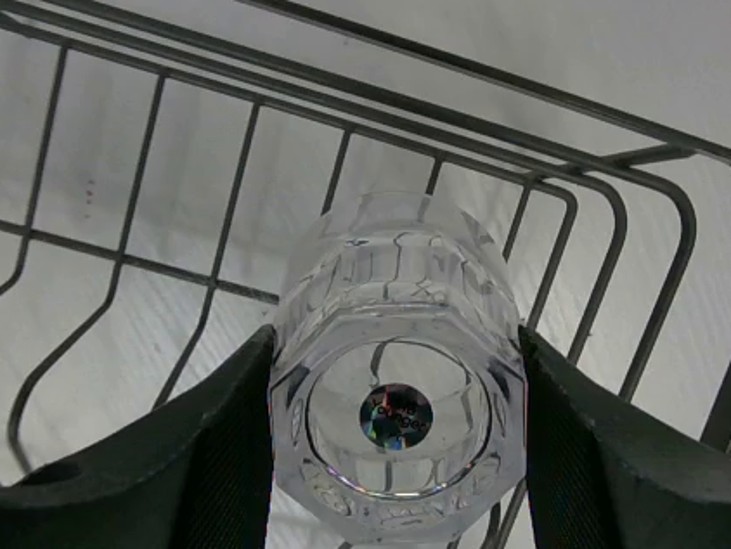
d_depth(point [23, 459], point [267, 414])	130 mm
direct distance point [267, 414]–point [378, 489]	26 mm
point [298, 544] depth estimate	261 mm
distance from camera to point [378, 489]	131 mm
